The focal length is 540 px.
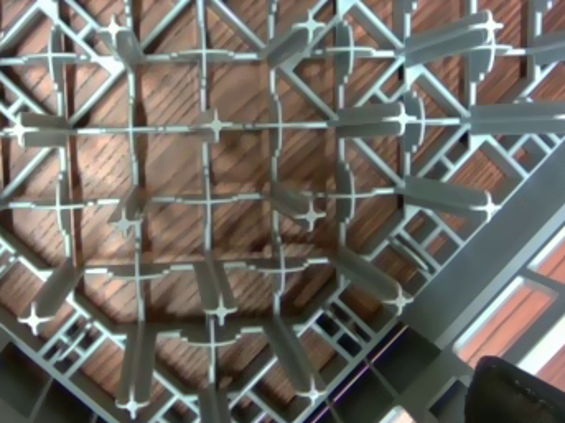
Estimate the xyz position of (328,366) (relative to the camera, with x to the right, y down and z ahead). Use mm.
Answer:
(25, 89, 320)

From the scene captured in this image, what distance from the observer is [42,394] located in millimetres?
260

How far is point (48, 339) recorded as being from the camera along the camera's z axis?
28.2 centimetres

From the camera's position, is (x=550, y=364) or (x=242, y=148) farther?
(x=550, y=364)

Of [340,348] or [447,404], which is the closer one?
[447,404]

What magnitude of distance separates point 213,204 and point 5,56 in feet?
0.44

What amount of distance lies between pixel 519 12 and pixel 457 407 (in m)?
0.22

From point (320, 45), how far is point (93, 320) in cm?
19.4

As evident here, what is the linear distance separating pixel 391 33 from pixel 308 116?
61 millimetres

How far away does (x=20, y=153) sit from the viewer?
268 mm

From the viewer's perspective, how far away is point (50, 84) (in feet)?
0.87

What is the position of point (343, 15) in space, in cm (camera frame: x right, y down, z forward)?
(3.1, -10.4, 28.5)

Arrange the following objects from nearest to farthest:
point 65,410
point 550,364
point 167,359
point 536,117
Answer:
point 536,117, point 65,410, point 167,359, point 550,364

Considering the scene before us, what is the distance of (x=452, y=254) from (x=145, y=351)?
0.576ft

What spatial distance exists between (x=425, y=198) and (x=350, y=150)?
0.05 metres

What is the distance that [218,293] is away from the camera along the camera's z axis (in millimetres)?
236

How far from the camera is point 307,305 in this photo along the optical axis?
1.025ft

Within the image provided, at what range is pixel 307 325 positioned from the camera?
0.982 ft

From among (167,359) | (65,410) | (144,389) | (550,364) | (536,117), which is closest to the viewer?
(144,389)

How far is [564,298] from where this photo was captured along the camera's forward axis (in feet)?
0.80

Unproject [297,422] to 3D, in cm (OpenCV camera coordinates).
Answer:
(0.7, 11.8, 30.7)

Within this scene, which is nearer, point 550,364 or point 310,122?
point 310,122

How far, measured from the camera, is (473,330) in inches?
10.62
